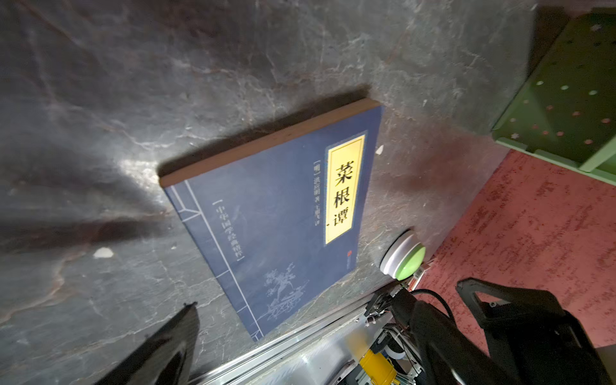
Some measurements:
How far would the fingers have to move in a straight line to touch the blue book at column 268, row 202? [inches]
2

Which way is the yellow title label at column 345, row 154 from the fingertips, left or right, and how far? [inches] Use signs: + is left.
-1

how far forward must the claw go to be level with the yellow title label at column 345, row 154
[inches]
3

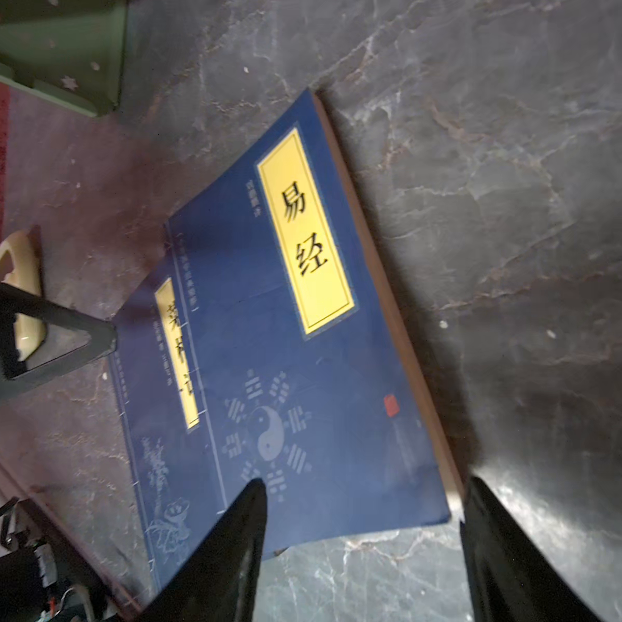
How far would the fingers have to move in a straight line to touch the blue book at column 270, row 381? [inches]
4

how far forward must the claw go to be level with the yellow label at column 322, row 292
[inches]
3

